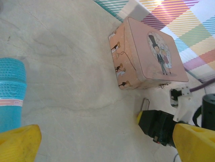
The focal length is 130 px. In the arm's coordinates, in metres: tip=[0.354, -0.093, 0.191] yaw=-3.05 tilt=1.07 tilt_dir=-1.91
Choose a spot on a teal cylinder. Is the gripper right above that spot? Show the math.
Teal cylinder: at (11, 94)
Spot straight below the gripper: (43, 141)
Error right in the image ≈ -0.062 m
Error up in the image ≈ 0.054 m
Image right, in the arm's axes = (cos(yaw), sin(yaw)) = (cos(-3.05), sin(-3.05)) = (-0.996, -0.091)
Image up, in the arm's axes = (-sin(yaw), cos(yaw)) = (0.091, -0.996)
Move = error right × image right + error up × image up = -0.062 × (-0.996, -0.091) + 0.054 × (0.091, -0.996) = (0.067, -0.048) m
Goal = tip + move = (0.354, -0.093) + (0.067, -0.048) = (0.421, -0.141) m
Length of the move = √(0.067² + (-0.048)²) = 0.082 m
Lined up (within 0.02 m)? 0.082 ≥ 0.02, so no
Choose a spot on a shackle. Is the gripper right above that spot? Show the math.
Shackle: at (145, 103)
Spot straight below the gripper: (43, 141)
Error right in the image ≈ 0.268 m
Error up in the image ≈ 0.111 m
Image right, in the arm's axes = (cos(yaw), sin(yaw)) = (cos(-3.05), sin(-3.05)) = (-0.996, -0.091)
Image up, in the arm's axes = (-sin(yaw), cos(yaw)) = (0.091, -0.996)
Move = error right × image right + error up × image up = 0.268 × (-0.996, -0.091) + 0.111 × (0.091, -0.996) = (-0.257, -0.135) m
Goal = tip + move = (0.354, -0.093) + (-0.257, -0.135) = (0.097, -0.228) m
Length of the move = √((-0.257)² + (-0.135)²) = 0.290 m
Lined up (within 0.02 m)? 0.290 ≥ 0.02, so no
